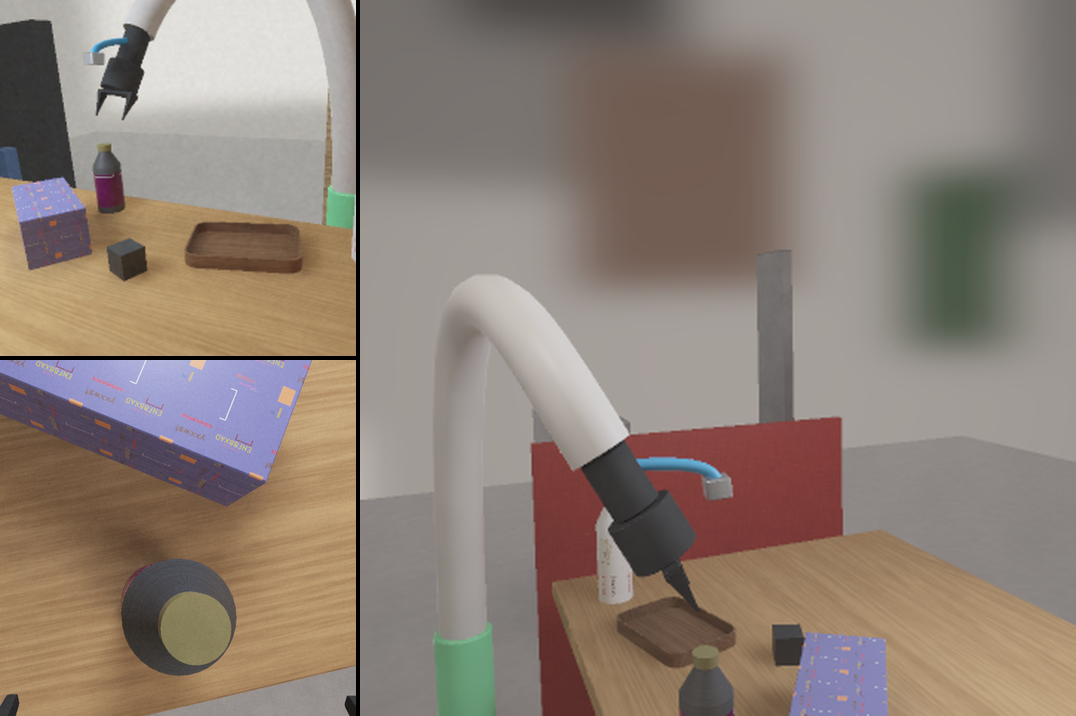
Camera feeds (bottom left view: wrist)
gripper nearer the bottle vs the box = the bottle
